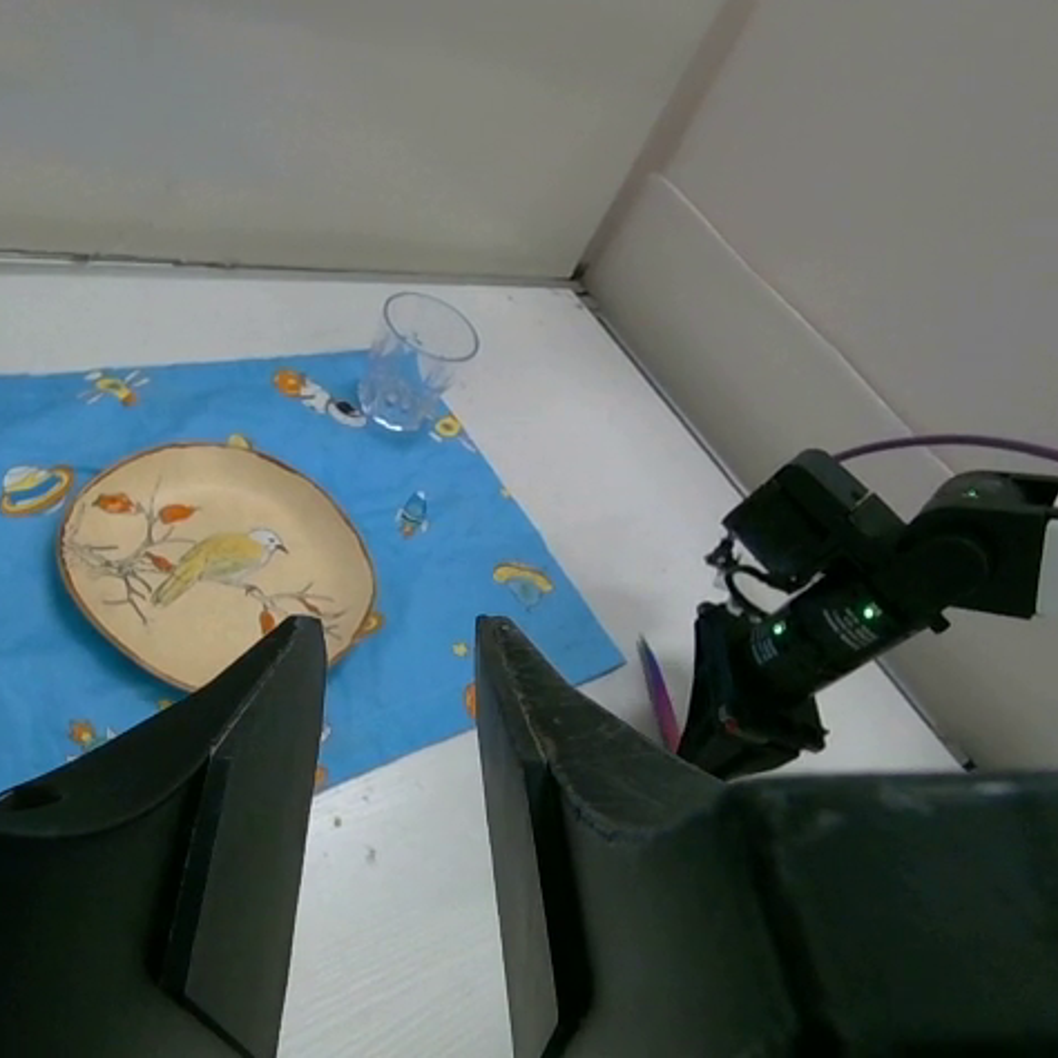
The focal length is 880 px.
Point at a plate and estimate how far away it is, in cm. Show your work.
Pixel: (195, 545)
Edge pixels: (68, 589), (355, 533)
Span in the image = sqrt((355 - 68)^2 + (589 - 533)^2) = 292 px
Actual span ≈ 19.5 cm
Distance from the camera = focal length * actual span / span in the image = 880 * 19.5 / 292 = 58.8 cm
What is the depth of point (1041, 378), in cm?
72.6
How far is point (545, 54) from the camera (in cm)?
81.4
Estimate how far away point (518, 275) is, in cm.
103.8
